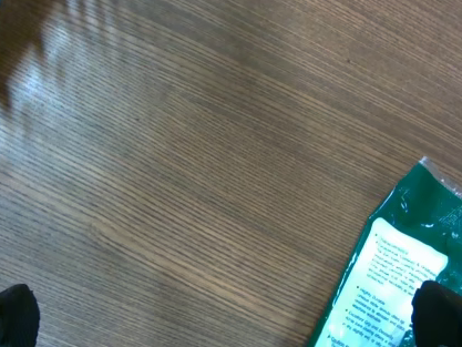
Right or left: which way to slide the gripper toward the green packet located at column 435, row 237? right
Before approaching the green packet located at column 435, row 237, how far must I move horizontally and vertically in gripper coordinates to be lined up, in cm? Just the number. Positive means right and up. [13.4, -6.3]
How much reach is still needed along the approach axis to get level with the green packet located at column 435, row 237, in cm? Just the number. 11.8
